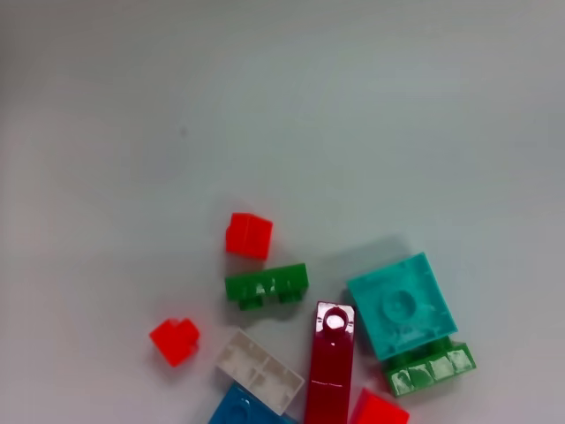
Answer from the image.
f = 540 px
(1) Exchanging the teal block near (404, 314) with the green block near (285, 283), does the teal block near (404, 314) travel toward the image's left or right side?
Solution: left
(2) Suppose the arm on whichever side of the frame is closer handles the teal block near (404, 314). Is that the right-side arm?
Solution: yes
